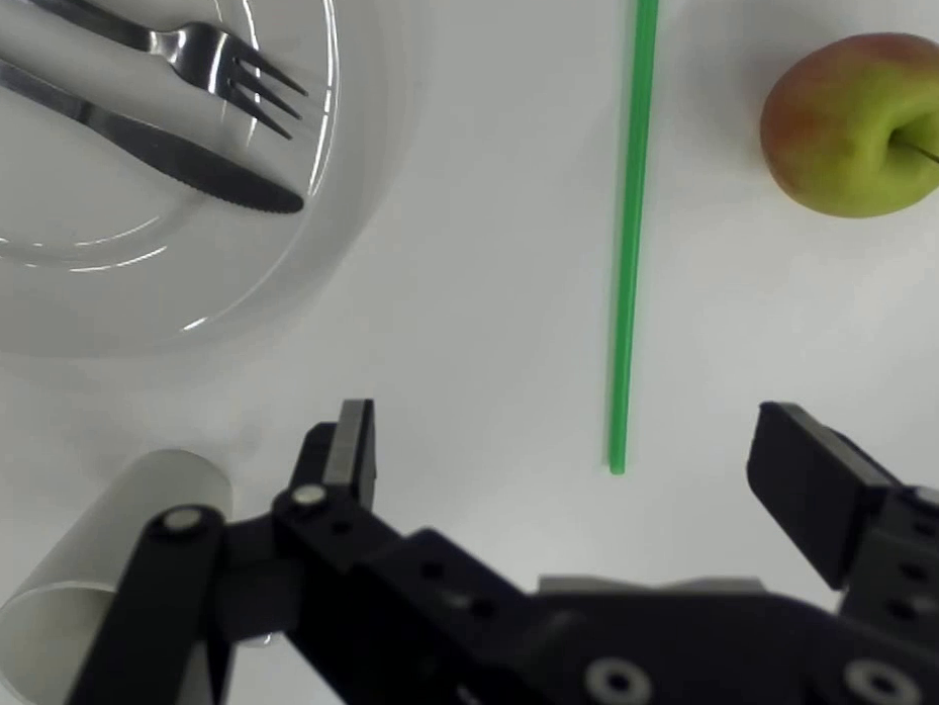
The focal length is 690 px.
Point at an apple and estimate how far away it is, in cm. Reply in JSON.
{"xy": [868, 128], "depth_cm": 23.9}
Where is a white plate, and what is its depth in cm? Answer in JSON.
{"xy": [40, 325], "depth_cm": 31.2}
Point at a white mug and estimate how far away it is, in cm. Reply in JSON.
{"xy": [110, 536], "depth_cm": 29.4}
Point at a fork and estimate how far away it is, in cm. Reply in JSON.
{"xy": [201, 58], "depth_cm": 26.5}
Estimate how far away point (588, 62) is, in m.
0.286
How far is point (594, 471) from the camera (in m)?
0.377
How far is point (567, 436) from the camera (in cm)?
36.7
